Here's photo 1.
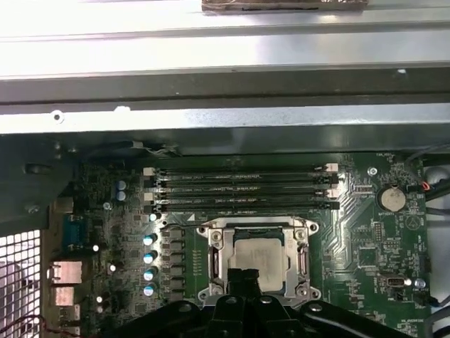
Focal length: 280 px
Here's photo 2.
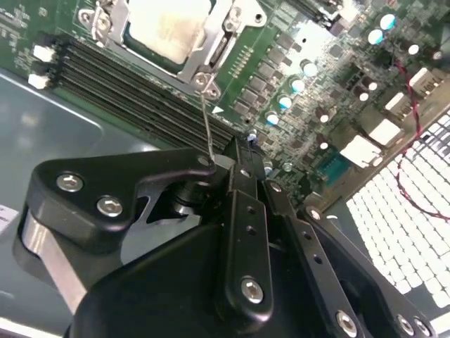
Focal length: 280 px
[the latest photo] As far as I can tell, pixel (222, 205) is 10 cm from the camera.
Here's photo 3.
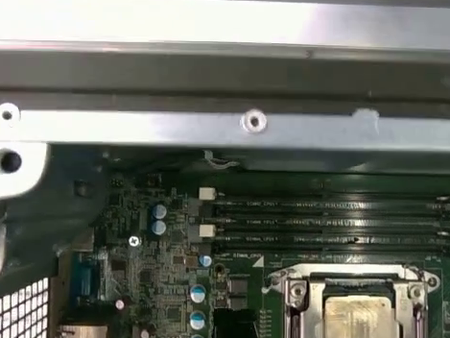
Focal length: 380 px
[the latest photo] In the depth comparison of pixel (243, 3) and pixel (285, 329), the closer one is pixel (285, 329).
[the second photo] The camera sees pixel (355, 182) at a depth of 20 cm.
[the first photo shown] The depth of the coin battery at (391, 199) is 23 cm.
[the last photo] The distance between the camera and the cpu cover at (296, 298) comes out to 22 cm.
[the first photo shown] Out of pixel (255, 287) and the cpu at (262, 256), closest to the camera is pixel (255, 287).
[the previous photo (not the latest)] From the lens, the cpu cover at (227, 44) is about 18 cm away.
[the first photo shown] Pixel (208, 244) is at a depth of 24 cm.
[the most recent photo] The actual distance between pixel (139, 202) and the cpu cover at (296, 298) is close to 11 cm.
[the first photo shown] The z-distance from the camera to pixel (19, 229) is 19 cm.
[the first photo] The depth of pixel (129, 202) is 24 cm.
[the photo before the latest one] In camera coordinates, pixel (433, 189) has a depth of 15 cm.
